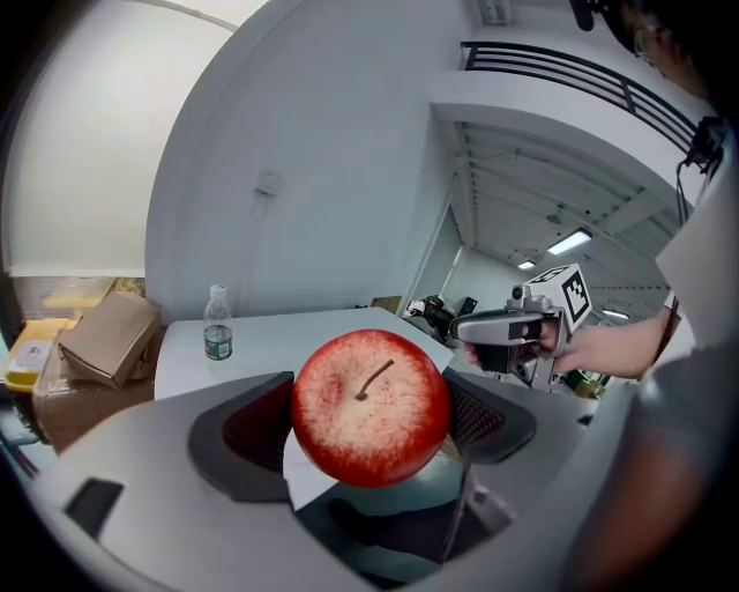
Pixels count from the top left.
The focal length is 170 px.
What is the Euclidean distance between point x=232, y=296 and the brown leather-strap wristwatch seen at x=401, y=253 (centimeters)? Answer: I can't answer that: there isn't a brown leather-strap wristwatch in the photo.
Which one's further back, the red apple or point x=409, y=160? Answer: point x=409, y=160
